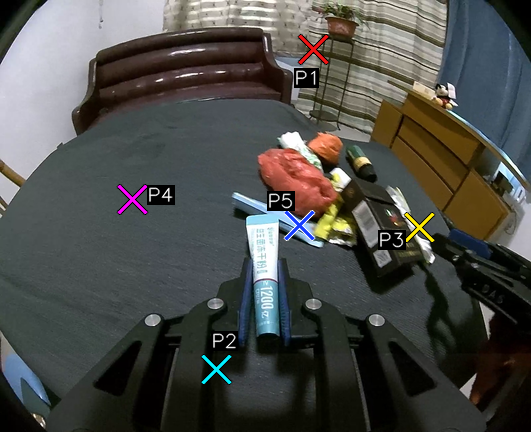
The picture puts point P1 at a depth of 155 cm.
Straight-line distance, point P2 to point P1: 235 cm.
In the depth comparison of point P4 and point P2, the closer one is point P2.
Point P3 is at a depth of 19 cm.
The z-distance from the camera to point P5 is 17 cm.
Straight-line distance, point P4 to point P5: 17 cm.
